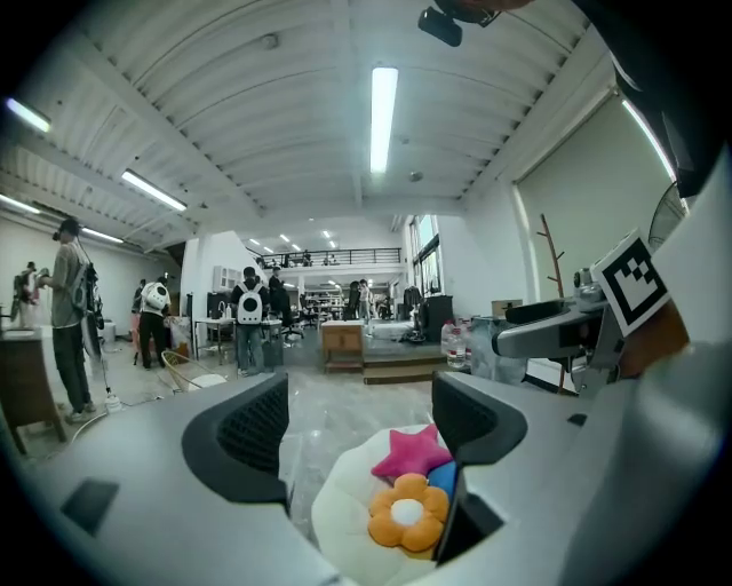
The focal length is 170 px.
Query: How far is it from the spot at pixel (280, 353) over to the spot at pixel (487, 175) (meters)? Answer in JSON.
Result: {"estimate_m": 4.40}
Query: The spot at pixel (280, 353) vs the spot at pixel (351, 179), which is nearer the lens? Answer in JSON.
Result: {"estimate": "spot at pixel (351, 179)"}
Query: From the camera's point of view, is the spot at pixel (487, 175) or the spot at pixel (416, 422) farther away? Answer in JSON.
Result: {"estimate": "spot at pixel (487, 175)"}
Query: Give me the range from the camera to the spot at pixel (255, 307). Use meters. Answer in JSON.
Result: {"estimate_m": 2.05}
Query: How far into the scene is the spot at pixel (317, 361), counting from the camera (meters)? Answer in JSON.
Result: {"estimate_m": 2.75}
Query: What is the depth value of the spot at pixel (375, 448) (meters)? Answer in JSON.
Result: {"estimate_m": 0.71}
